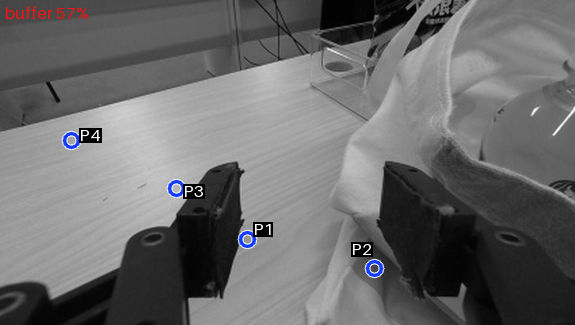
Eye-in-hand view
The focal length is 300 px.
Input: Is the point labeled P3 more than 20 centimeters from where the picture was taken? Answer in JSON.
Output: {"value": true}
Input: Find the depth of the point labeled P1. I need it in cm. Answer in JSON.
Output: {"value_cm": 23.3}
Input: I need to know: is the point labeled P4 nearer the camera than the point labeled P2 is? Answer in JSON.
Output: {"value": false}
